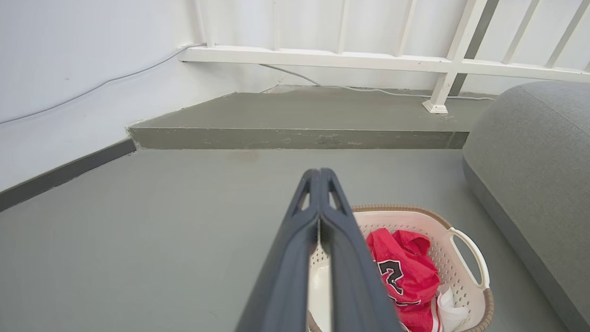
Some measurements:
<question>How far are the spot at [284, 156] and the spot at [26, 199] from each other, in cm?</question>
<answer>66.2 cm</answer>
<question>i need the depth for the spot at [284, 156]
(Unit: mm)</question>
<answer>796 mm</answer>
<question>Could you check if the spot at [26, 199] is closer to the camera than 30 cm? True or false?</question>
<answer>False</answer>
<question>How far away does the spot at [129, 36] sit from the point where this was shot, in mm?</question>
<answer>635 mm</answer>
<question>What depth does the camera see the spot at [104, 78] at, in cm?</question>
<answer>64.4 cm</answer>
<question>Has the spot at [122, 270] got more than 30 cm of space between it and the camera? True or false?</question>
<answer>True</answer>
